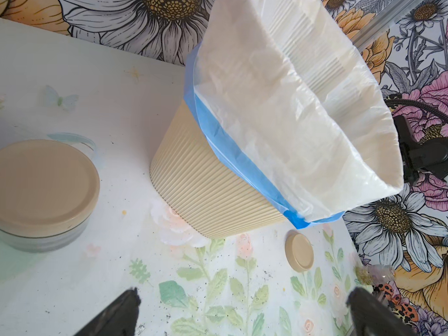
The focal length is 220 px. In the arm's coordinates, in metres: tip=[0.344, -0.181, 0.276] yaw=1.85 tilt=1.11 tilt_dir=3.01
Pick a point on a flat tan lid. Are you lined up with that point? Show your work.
Flat tan lid: pixel (38, 193)
Where the gripper would land if it went straight down: (119, 305)
Gap right in the image ≈ -0.103 m
Gap up in the image ≈ 0.079 m
Image right, in the arm's axes = (cos(yaw), sin(yaw)) = (cos(1.85), sin(1.85)) = (-0.276, 0.961)
Image up, in the arm's axes = (-sin(yaw), cos(yaw)) = (-0.961, -0.276)
Move = gap right × image right + gap up × image up = -0.103 × (-0.276, 0.961) + 0.079 × (-0.961, -0.276) = (-0.047, -0.121) m
Target = tip + move = (0.344, -0.181) + (-0.047, -0.121) = (0.297, -0.302) m
Length of the move = √((-0.047)² + (-0.121)²) = 0.130 m
Lined up (within 0.02 m)? 0.130 ≥ 0.02, so no
